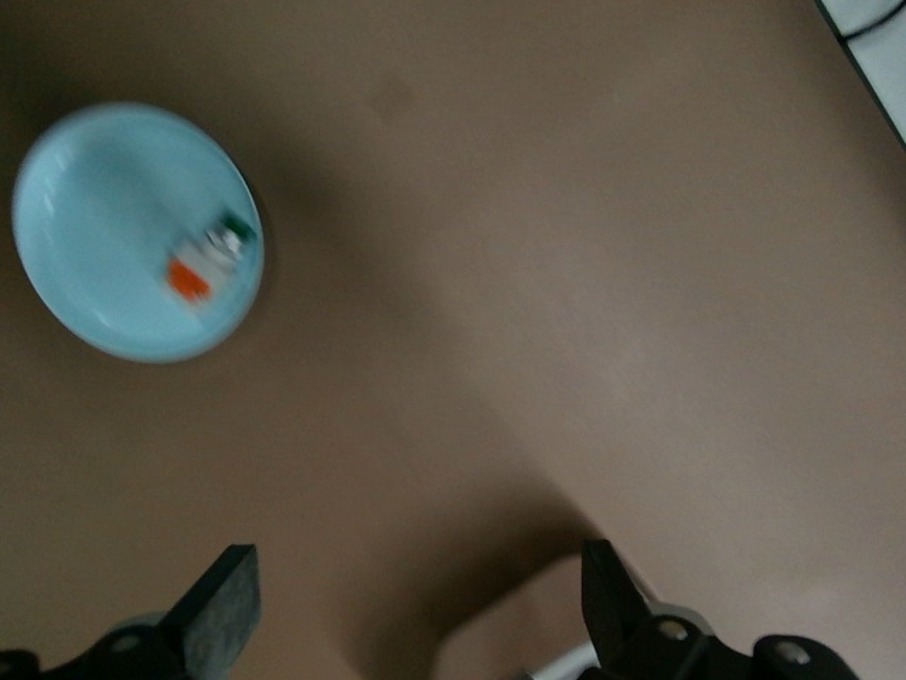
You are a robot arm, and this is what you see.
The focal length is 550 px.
Query: Grasp planning: width of the light blue plate near (123,180) (inches)?
Result: about 7.2 in
Query: how far away is the light blue plate near (123,180) from the camera in this shot
Report lengths in inches.
Result: about 16.2 in
